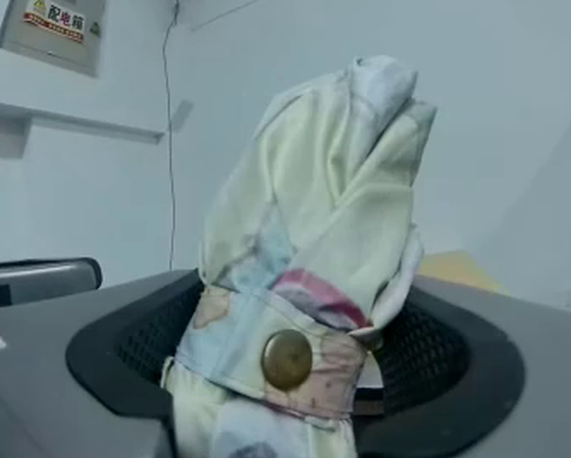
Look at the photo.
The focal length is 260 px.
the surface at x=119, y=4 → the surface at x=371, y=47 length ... 129.6 centimeters
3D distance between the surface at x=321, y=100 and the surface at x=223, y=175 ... 122.5 centimeters
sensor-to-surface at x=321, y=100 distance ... 8.7 centimeters
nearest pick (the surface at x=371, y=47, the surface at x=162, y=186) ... the surface at x=371, y=47
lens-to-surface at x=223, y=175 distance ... 125.0 centimeters
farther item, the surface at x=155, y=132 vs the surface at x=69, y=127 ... the surface at x=155, y=132
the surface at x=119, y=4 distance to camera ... 83.8 centimeters
